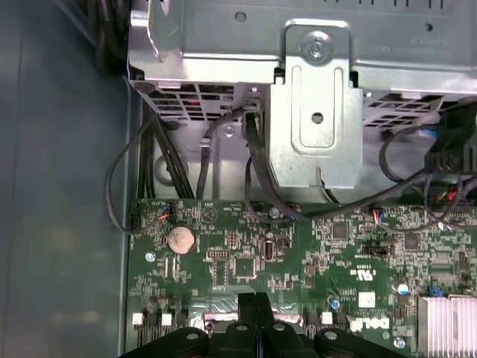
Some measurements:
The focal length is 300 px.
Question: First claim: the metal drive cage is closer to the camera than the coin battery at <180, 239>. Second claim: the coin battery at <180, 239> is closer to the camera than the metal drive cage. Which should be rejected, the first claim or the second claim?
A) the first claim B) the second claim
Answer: B) the second claim

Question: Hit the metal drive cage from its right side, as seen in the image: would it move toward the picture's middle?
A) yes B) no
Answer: A) yes

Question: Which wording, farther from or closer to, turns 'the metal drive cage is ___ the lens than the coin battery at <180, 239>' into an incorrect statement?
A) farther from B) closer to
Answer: A) farther from

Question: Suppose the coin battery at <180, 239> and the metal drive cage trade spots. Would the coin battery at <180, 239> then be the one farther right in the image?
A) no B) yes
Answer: B) yes

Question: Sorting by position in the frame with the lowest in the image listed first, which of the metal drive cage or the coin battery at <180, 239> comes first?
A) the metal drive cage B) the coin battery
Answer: B) the coin battery

